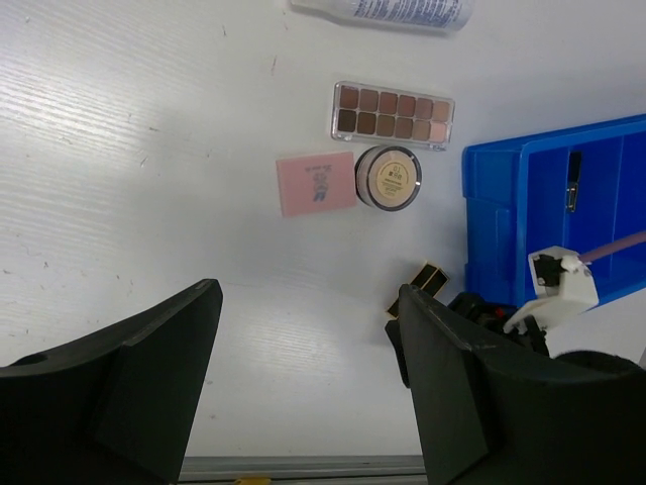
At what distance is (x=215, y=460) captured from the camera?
0.404 meters

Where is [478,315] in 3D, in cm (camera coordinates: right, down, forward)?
(12.3, 5.5, 31.2)

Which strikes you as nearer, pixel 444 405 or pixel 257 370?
pixel 444 405

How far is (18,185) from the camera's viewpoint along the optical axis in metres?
0.287

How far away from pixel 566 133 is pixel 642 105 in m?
0.239

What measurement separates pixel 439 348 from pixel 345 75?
1.041 ft

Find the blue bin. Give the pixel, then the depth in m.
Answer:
(551, 217), 0.442 m

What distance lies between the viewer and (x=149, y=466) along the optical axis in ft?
0.301

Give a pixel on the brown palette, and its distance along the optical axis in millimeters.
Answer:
(394, 115), 383 millimeters

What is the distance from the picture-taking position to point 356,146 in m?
0.380

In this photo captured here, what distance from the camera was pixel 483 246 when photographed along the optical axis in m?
0.432

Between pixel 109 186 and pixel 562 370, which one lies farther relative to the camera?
pixel 109 186

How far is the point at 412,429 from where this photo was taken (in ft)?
1.640

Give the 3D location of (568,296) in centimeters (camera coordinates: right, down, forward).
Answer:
(18.0, 3.7, 28.7)

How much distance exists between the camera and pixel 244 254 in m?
0.363

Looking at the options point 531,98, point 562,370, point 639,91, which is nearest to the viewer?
point 562,370

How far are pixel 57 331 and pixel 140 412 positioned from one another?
294mm

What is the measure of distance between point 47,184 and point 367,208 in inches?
10.76

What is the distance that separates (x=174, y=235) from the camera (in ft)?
1.104
